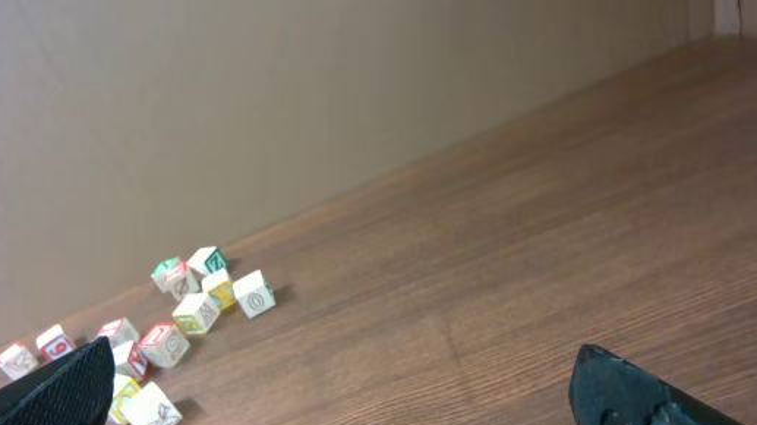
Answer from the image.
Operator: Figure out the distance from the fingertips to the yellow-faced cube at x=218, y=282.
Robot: About 42.8 centimeters from the yellow-faced cube at x=218, y=282.
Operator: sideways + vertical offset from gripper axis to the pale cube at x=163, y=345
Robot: Aligning the claw with the pale cube at x=163, y=345 in gripper coordinates takes 17.0 centimeters to the left and 24.4 centimeters down.
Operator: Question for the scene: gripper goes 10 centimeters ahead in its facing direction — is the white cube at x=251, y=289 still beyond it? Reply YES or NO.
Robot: YES
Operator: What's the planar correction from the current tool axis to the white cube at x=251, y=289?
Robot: The sideways and vertical offset from the gripper's axis to the white cube at x=251, y=289 is 9.1 centimeters to the left and 20.6 centimeters down.
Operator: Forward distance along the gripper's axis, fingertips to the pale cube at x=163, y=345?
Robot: Looks like 27.2 centimeters.
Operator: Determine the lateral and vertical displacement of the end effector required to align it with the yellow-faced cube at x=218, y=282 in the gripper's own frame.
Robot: To line the gripper up with the yellow-faced cube at x=218, y=282 in its own frame, it should move 13.2 centimeters to the left and 22.1 centimeters down.
